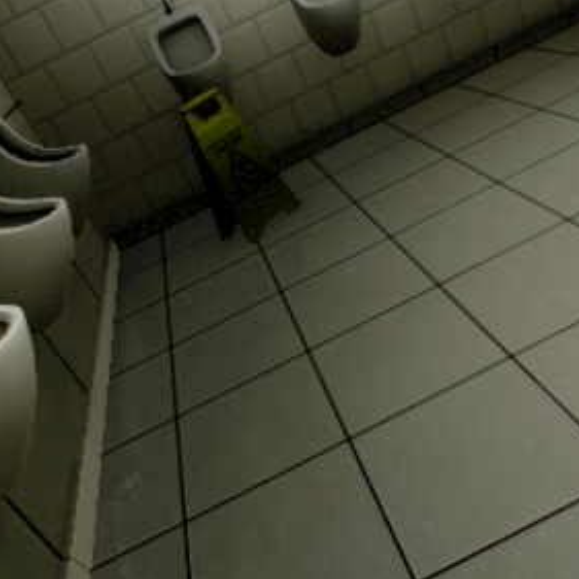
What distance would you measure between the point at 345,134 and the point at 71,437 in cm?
257

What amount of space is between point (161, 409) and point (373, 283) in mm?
890

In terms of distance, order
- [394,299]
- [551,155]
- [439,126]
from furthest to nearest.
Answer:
[439,126] → [551,155] → [394,299]

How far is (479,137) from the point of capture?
3.18 meters

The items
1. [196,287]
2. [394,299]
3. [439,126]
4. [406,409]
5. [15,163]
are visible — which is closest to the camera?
[406,409]

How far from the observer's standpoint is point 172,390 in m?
2.41

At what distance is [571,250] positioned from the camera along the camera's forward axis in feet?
6.85

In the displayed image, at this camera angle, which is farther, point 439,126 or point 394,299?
point 439,126

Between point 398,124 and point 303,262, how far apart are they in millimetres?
1428

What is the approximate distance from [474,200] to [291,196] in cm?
104

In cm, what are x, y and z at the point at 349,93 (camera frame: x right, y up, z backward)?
(36, 117, -393)

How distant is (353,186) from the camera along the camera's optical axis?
10.9ft

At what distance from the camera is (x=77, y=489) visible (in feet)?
6.47

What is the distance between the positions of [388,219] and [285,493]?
1458 millimetres

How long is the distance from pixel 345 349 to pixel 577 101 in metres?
1.80

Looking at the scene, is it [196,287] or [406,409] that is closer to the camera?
[406,409]

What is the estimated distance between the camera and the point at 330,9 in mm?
3399

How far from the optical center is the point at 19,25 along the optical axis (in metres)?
3.46

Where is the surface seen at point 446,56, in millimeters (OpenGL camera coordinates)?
(952, 1408, -3957)

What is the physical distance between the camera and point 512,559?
1.31 meters

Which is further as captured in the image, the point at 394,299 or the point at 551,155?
the point at 551,155

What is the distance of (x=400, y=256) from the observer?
2.52 m

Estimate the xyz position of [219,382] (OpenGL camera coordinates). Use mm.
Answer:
(-242, -325, -2324)
